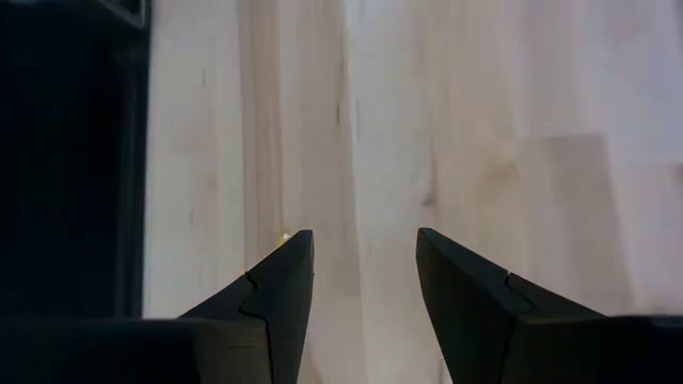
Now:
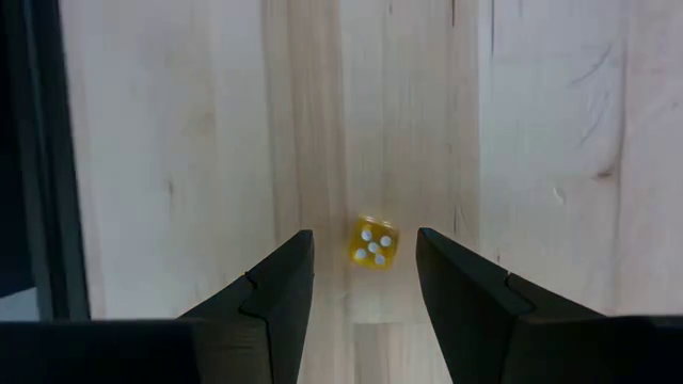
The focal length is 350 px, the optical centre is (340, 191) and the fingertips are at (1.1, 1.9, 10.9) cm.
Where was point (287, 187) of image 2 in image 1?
[251, 219]
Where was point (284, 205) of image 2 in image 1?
[251, 227]
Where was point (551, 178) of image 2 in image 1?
[396, 206]
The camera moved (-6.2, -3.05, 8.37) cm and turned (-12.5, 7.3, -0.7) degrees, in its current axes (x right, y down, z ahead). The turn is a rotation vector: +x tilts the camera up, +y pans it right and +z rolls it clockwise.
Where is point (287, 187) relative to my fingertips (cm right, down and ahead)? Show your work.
Same point in image 1: (251, 219)
Lens distortion: small
Without the rotation = (251, 219) rotated by (12.5, -7.3, 0.7) degrees = (201, 140)
Shift in x = 201 - 287 = -86 px
Pixels from centre = 201 - 340 = -139 px
Depth = (focal length * move right - pixels from centre * move ahead) / shift = (350 * (-6.2) - (-139) * 8.37) / (-86) = (-2170 - (-1163.43)) / (-86) = -1006.57 / (-86) = 11.7 cm
Right of the camera = (x - centre x) * depth / focal length = (287 - 340) * 11.7 / 350 = -1.8 cm
Down from the camera = (y - centre y) * depth / focal length = (187 - 191) * 11.7 / 350 = -0.1 cm
Offset = (right, down, depth) - fingertips = (-1.8, -0.1, 11.7) - (1.1, 1.9, 10.9) = (-2.9, -2.0, 0.8) cm
Between the fingers? maybe
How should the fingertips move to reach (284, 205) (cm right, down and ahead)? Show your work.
Same point in image 1: (251, 227)
Lens distortion: small
Without the rotation = (251, 227) rotated by (12.5, -7.3, 0.7) degrees = (201, 149)
Shift in x = 201 - 284 = -83 px
Pixels from centre = 201 - 340 = -139 px
Depth = (focal length * move right - pixels from centre * move ahead) / shift = (350 * (-6.2) - (-139) * 8.37) / (-83) = (-2170 - (-1163.43)) / (-83) = -1006.57 / (-83) = 12.1 cm
Right of the camera = (x - centre x) * depth / focal length = (284 - 340) * 12.1 / 350 = -1.9 cm
Down from the camera = (y - centre y) * depth / focal length = (205 - 191) * 12.1 / 350 = 0.5 cm
Offset = (right, down, depth) - fingertips = (-1.9, 0.5, 12.1) - (1.1, 1.9, 10.9) = (-3.0, -1.4, 1.2) cm
Between the fingers? no
